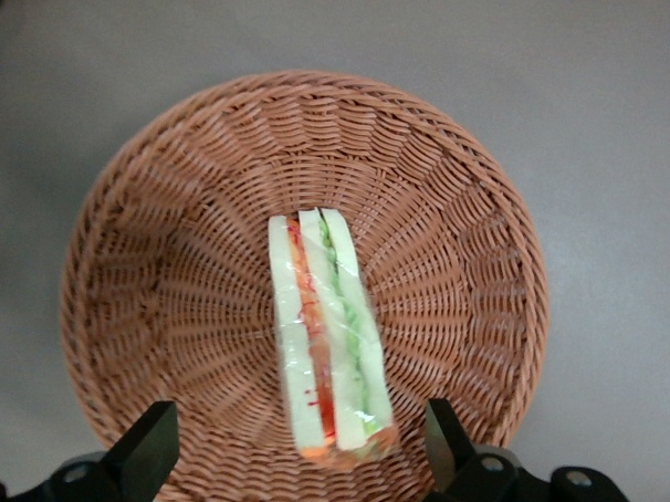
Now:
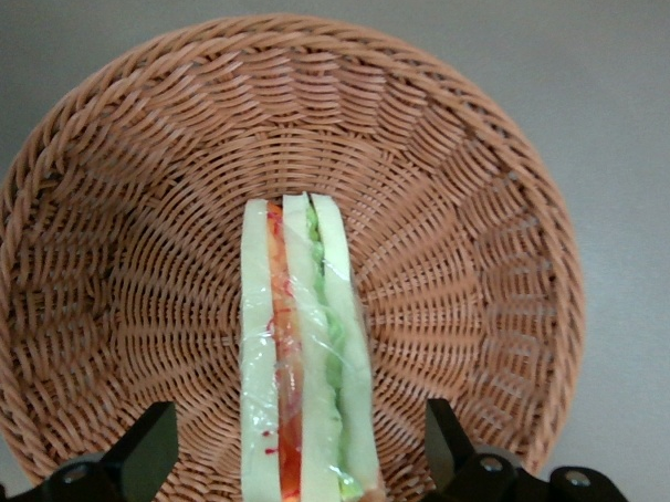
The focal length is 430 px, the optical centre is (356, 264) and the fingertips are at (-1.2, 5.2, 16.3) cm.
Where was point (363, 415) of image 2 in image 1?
[378, 375]
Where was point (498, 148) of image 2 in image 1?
[469, 164]
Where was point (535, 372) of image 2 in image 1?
[513, 341]
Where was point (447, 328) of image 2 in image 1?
[439, 312]
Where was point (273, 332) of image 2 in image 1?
[303, 319]
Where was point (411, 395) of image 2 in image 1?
[414, 369]
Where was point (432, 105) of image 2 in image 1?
[415, 133]
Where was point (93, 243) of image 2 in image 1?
[144, 261]
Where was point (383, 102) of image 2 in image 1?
[374, 131]
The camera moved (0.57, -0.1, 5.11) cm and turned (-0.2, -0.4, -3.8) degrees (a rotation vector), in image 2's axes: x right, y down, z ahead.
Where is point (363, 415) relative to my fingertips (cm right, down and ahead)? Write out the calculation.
In image 1: (378, 375)
Lens distortion: small
Without the rotation = (378, 375) rotated by (0.2, 0.4, 3.8) degrees = (374, 375)
Shift in y = 375 - 415 = -40 px
Pixels from centre = 375 - 264 = 111 px
Depth = (focal length * move down - pixels from centre * move ahead) / shift = (430 * (-0.1) - 111 * 5.11) / (-40) = (-43 - 567.21) / (-40) = -610.21 / (-40) = 15.3 cm
Right of the camera = (x - centre x) * depth / focal length = (363 - 356) * 15.3 / 430 = 0.2 cm
Down from the camera = (y - centre y) * depth / focal length = (415 - 264) * 15.3 / 430 = 5.4 cm
From the fingertips = (right, down, depth) - fingertips = (0.2, 5.4, 15.3) - (-1.2, 5.2, 16.3) = (1.4, 0.2, -1.0) cm
Would closing now pinch that exact spot? yes
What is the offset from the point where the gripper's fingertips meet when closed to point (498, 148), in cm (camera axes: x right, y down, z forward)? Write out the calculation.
In image 1: (469, 164)
Lens distortion: small
Without the rotation = (469, 164) rotated by (0.2, 0.4, 3.8) degrees = (479, 170)
Shift in y = 170 - 148 = 22 px
Pixels from centre = 170 - 264 = -94 px
Depth = (focal length * move down - pixels from centre * move ahead) / shift = (430 * (-0.1) - (-94) * 5.11) / 22 = (-43 - (-480.34)) / 22 = 437.34 / 22 = 19.9 cm
Right of the camera = (x - centre x) * depth / focal length = (498 - 356) * 19.9 / 430 = 6.6 cm
Down from the camera = (y - centre y) * depth / focal length = (148 - 264) * 19.9 / 430 = -5.4 cm
From the fingertips = (right, down, depth) - fingertips = (6.6, -5.4, 19.9) - (-1.2, 5.2, 16.3) = (7.8, -10.6, 3.6) cm
Would closing now pinch that exact spot? no
